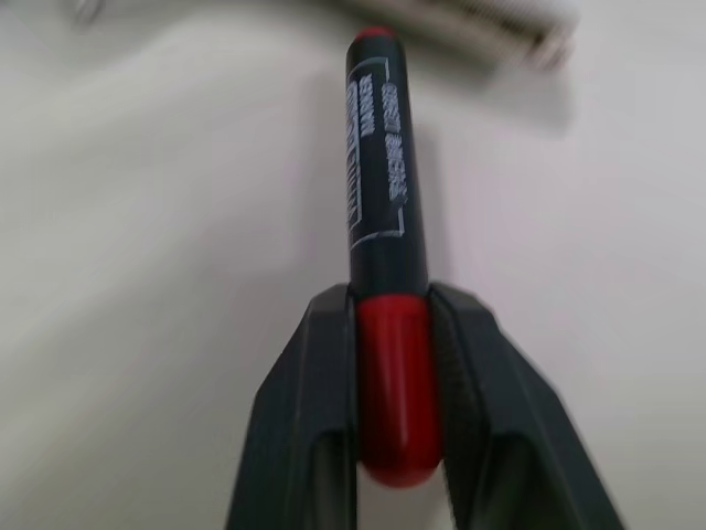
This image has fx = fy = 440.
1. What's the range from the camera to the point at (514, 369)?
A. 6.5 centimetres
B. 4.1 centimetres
A. 6.5 centimetres
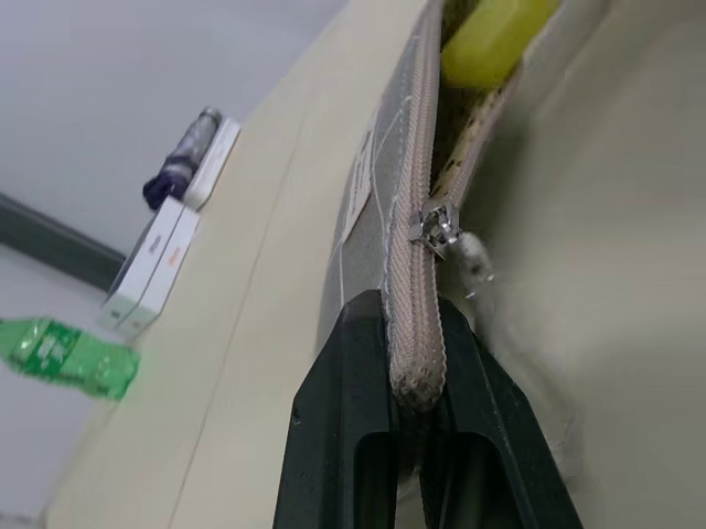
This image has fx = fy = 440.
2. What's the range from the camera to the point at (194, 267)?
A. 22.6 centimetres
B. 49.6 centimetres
B. 49.6 centimetres
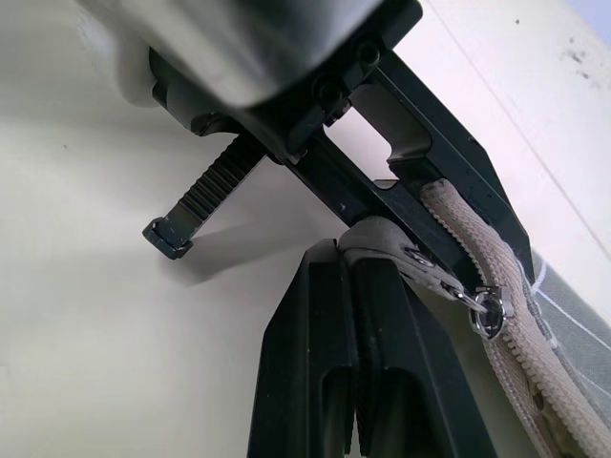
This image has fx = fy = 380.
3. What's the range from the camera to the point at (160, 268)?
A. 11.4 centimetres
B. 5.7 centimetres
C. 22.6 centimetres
A. 11.4 centimetres
